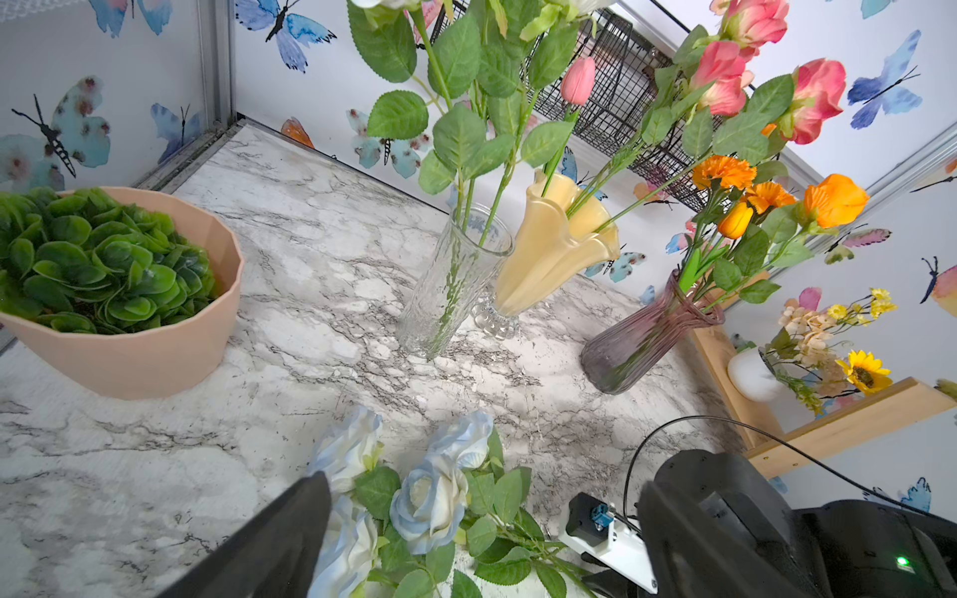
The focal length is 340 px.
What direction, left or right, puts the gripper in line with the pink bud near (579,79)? Confirmed: right.
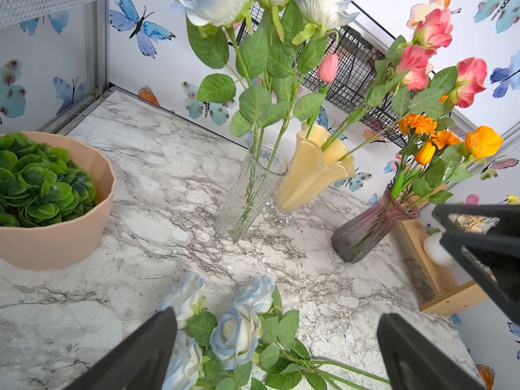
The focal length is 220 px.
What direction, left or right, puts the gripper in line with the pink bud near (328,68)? Confirmed: right.
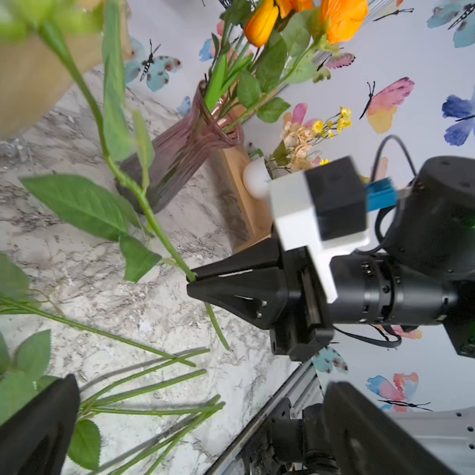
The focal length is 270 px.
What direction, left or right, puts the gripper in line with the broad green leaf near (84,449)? Confirmed: left.
